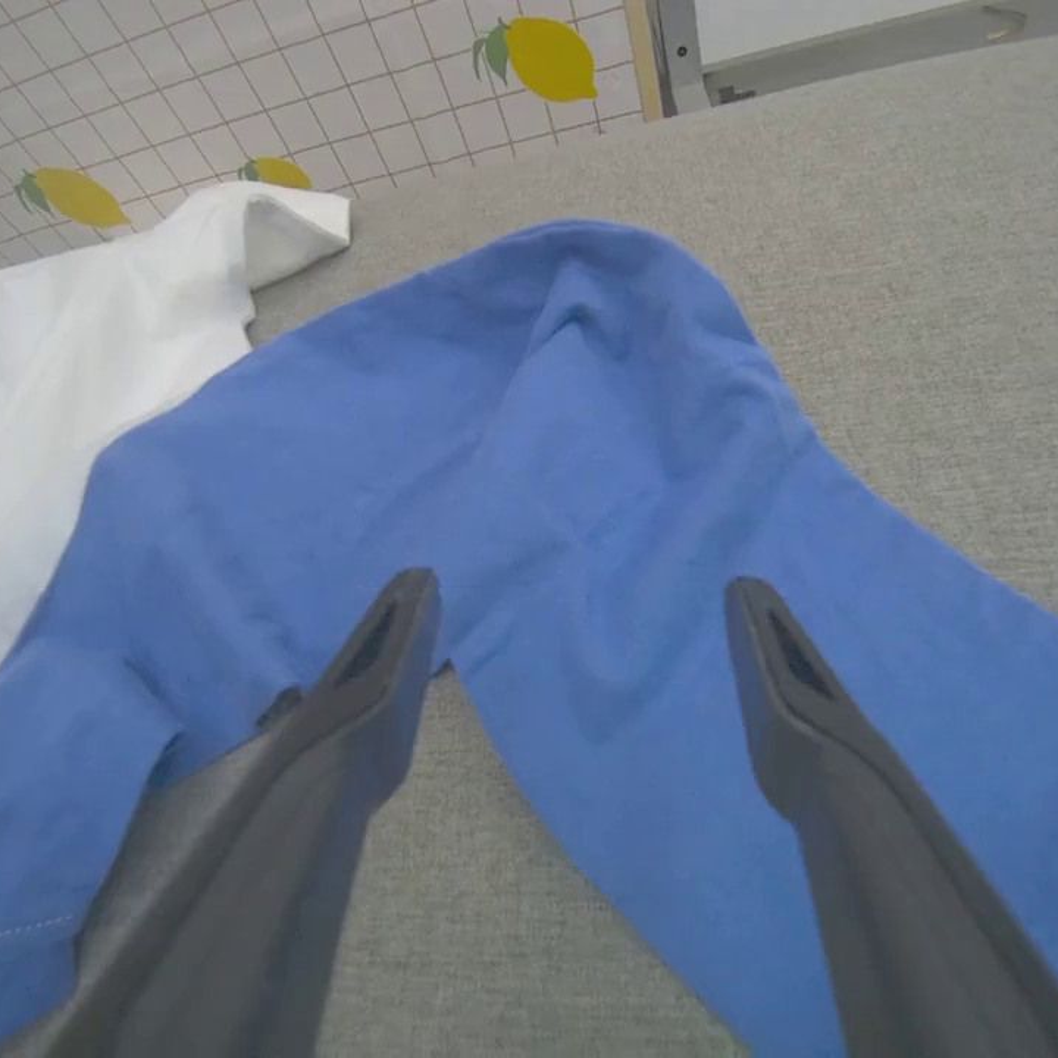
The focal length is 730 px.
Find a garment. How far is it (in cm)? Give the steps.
Position in the image: (525, 428)
Endpoints: (612, 901), (674, 247)
Span in pixels = sqrt((674 - 612)^2 + (901 - 247)^2) = 657 px
Physical span ≈ 14.4 cm
Distance from the camera = focal length * physical span / span in pixels = 730 * 14.4 / 657 = 16.0 cm
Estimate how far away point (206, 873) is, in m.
0.061
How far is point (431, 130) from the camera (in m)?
0.804
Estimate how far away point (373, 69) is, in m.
0.753
